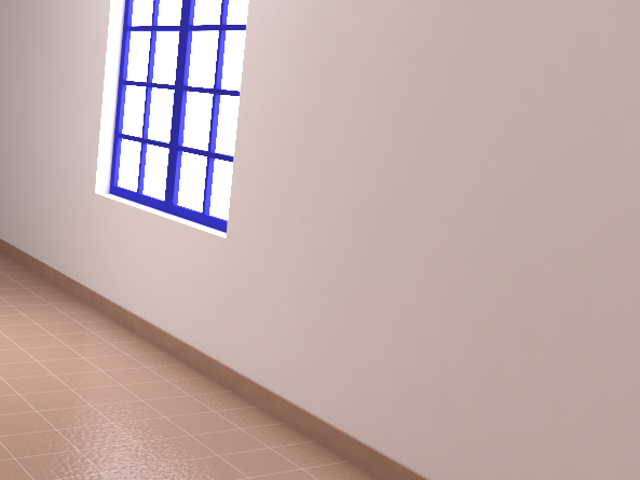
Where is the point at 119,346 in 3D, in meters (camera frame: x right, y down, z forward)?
(-1.08, 0.58, 5.26)

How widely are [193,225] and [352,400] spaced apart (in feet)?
5.26

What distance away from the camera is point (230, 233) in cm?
473

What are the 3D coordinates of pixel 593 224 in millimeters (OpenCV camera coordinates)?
(835, -46, 2893)

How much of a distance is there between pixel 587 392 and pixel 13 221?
5.60m

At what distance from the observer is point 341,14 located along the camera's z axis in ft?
13.0

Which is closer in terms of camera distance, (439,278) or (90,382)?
(439,278)

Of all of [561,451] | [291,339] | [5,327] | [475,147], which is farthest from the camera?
[5,327]

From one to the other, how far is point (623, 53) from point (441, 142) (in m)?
0.83

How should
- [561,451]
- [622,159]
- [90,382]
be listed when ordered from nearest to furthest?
[622,159]
[561,451]
[90,382]

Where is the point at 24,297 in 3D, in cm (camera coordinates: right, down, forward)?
(-188, 36, 622)

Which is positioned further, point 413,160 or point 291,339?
point 291,339

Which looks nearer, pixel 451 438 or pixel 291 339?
pixel 451 438

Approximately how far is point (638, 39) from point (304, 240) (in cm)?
184

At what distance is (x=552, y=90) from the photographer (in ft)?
9.93

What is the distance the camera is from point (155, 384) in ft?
15.3

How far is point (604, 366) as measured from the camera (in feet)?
9.38

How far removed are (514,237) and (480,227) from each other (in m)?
0.16

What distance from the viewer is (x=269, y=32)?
4.44 metres

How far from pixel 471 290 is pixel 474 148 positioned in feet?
1.63

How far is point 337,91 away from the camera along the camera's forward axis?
3.99 meters

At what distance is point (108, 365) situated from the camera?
16.1 feet

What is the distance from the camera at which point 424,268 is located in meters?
3.54
